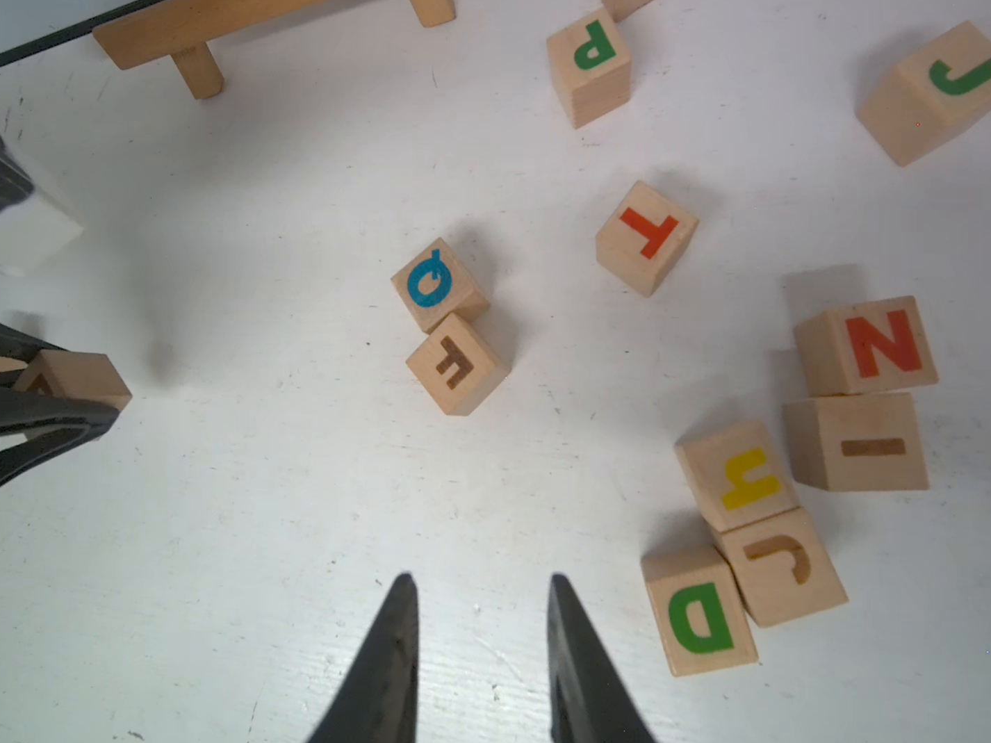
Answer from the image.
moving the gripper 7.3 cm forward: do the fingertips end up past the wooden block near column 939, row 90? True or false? false
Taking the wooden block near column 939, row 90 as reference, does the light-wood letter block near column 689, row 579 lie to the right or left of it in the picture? left
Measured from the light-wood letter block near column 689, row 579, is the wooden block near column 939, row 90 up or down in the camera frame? up
